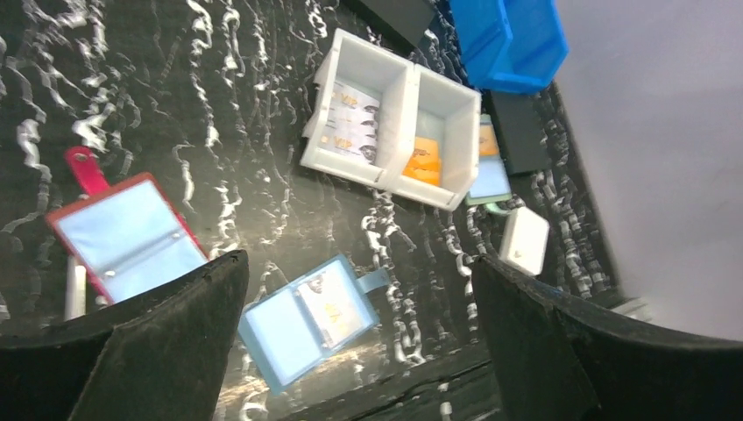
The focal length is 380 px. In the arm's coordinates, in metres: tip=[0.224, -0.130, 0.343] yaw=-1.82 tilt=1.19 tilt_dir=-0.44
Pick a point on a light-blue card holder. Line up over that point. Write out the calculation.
Light-blue card holder: pixel (287, 341)
Spot straight below the gripper: (239, 299)
Error right in the picture ≈ 0.057 m
Error up in the picture ≈ -0.047 m
Picture right, in the arm's axes = (cos(yaw), sin(yaw)) = (cos(-1.82), sin(-1.82)) = (-0.247, -0.969)
Picture up, in the arm's axes = (-sin(yaw), cos(yaw)) = (0.969, -0.247)
Move = error right × picture right + error up × picture up = 0.057 × (-0.247, -0.969) + (-0.047) × (0.969, -0.247) = (-0.060, -0.044) m
Goal = tip + move = (0.224, -0.130) + (-0.060, -0.044) = (0.164, -0.174) m
Length of the move = √((-0.060)² + (-0.044)²) = 0.074 m
Lined up before moving (within 0.02 m)? 0.074 ≥ 0.02, so no
